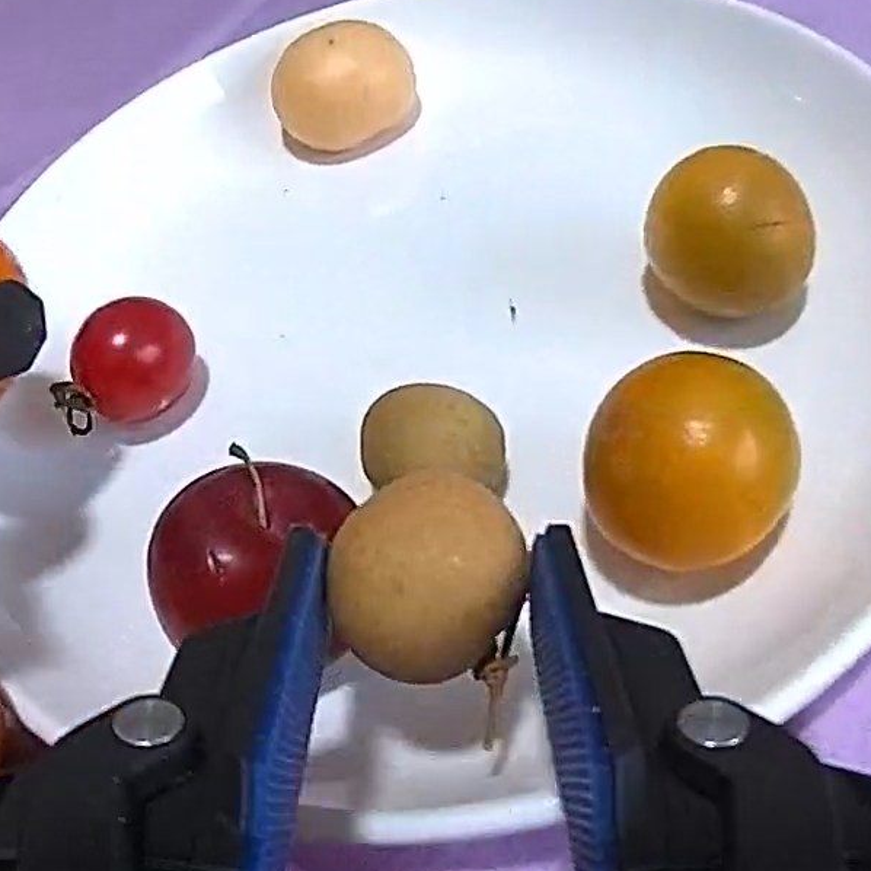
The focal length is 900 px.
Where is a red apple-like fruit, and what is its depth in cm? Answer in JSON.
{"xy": [236, 542], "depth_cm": 14.1}
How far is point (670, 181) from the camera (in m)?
0.188
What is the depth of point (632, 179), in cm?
24.1
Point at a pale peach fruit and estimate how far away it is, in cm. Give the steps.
Pixel: (341, 86)
Edges: (273, 112), (413, 66)
Apparent size = sqrt((413 - 273)**2 + (112 - 66)**2) = 147 px
True size ~ 4.6 cm
Depth = focal length * true size / apparent size = 900 * 4.6 / 147 = 28.2 cm
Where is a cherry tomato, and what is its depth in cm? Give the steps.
Pixel: (134, 360)
Edges: (95, 309), (174, 406)
Apparent size = sqrt((174 - 95)**2 + (406 - 309)**2) = 125 px
True size ~ 3.0 cm
Depth = focal length * true size / apparent size = 900 * 3.0 / 125 = 21.6 cm
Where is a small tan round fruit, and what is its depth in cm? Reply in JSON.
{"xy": [426, 574], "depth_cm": 11.0}
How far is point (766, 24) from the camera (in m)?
0.229
